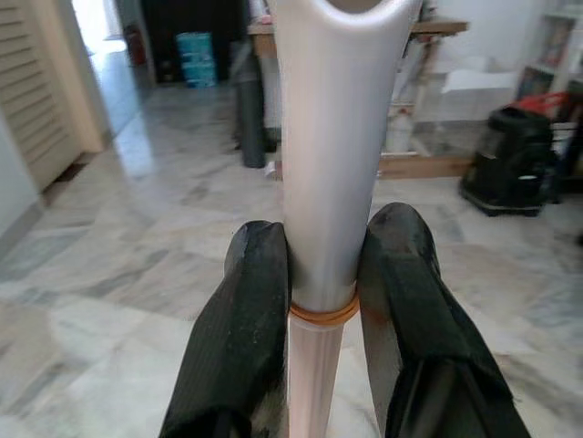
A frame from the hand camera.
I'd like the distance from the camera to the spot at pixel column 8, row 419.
85.1 cm
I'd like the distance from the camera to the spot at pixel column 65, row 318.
106.0 cm
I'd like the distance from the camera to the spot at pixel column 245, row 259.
7.9 cm
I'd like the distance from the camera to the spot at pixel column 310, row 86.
6.6 cm
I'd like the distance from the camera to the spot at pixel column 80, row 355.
96.7 cm
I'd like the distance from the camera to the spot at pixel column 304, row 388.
13.2 cm
